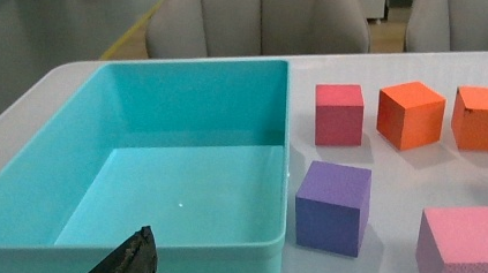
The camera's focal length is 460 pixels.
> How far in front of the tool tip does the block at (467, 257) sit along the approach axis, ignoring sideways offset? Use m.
approx. 0.167 m
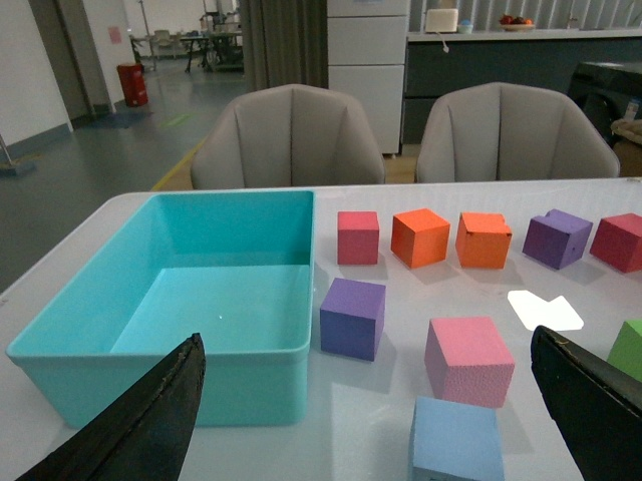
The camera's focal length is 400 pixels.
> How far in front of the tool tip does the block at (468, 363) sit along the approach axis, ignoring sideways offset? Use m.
approx. 0.165 m
